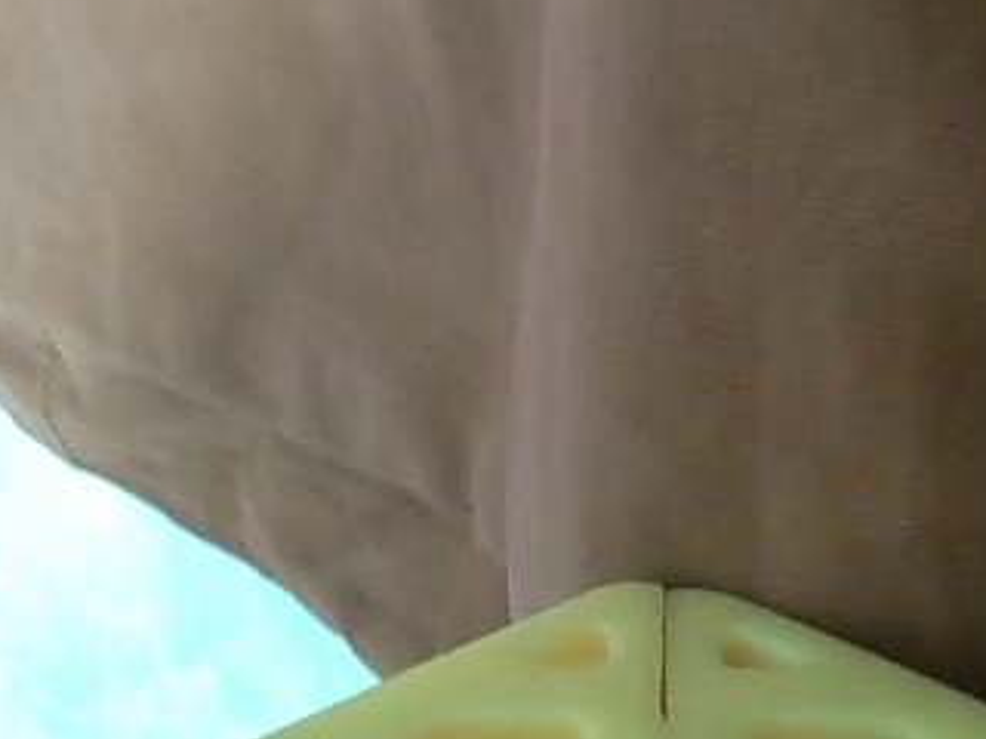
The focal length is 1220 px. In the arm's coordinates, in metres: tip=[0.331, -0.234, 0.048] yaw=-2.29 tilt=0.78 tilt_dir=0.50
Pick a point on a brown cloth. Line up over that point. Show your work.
Brown cloth: pixel (879, 50)
Going straight down, the gripper lands at: (690, 635)
Error right in the picture ≈ 0.016 m
Error up in the picture ≈ 0.047 m
Picture right, in the arm's axes = (cos(yaw), sin(yaw)) = (cos(-2.29), sin(-2.29)) = (-0.659, -0.752)
Picture up, in the arm's axes = (-sin(yaw), cos(yaw)) = (0.752, -0.659)
Move = error right × picture right + error up × picture up = 0.016 × (-0.659, -0.752) + 0.047 × (0.752, -0.659) = (0.025, -0.043) m
New position = tip + move = (0.331, -0.234) + (0.025, -0.043) = (0.356, -0.277) m
Distance to move = √(0.025² + (-0.043)²) = 0.050 m
Lined up before moving (within 0.02 m)? 0.050 ≥ 0.02, so no
